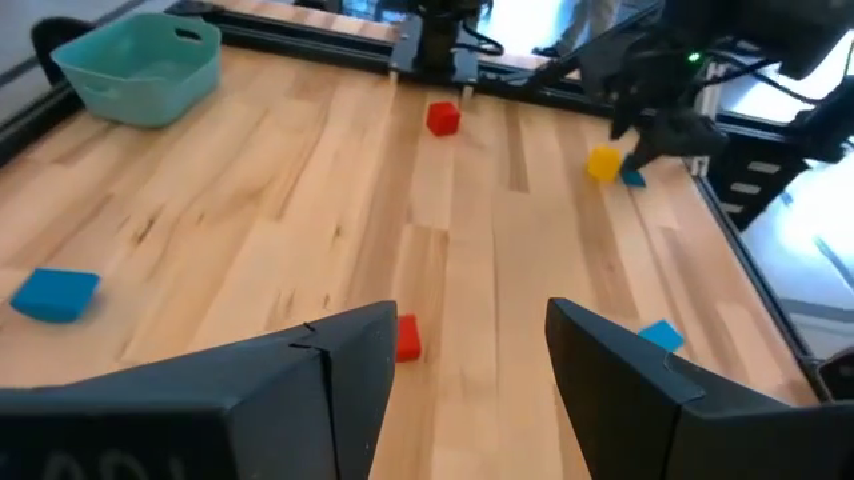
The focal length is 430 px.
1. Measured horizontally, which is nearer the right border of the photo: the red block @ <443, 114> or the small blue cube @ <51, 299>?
the red block
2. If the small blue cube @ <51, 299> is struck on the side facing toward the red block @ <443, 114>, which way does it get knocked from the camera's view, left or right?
left
